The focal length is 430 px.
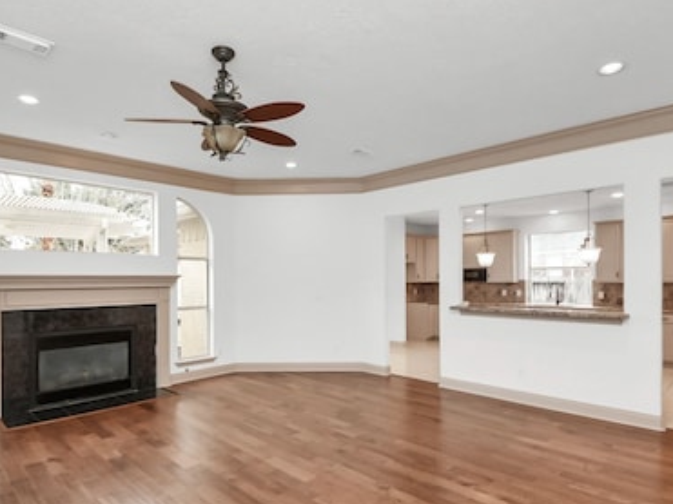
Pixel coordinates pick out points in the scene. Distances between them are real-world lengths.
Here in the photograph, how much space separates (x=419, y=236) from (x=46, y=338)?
7.87 meters

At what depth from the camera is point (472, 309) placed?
5418 mm

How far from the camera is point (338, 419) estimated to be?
4228 millimetres

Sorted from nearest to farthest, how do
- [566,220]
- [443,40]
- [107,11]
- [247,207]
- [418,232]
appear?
[107,11], [443,40], [247,207], [566,220], [418,232]

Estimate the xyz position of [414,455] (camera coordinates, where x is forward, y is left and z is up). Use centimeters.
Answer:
(343, -60, -164)

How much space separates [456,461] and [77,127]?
450 cm

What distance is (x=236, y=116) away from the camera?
261 centimetres

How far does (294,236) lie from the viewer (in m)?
6.41

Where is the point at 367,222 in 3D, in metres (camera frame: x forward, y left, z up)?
(6.38, -0.40, 0.42)

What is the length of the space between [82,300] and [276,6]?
13.2 ft

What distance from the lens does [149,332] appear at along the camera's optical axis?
5.23 metres

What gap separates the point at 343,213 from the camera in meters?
6.45

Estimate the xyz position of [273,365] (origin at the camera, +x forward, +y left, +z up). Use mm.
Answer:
(6293, 992, -1715)

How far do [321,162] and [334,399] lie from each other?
2.90 m

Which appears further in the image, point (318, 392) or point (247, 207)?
point (247, 207)

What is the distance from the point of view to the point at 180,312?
5770mm

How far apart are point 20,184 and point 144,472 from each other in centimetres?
345

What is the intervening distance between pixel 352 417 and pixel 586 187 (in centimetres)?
332

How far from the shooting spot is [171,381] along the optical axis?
5470mm

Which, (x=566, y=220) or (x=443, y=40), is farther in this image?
(x=566, y=220)

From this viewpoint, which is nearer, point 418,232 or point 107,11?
point 107,11

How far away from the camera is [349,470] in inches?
123

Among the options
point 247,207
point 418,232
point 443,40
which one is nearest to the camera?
point 443,40
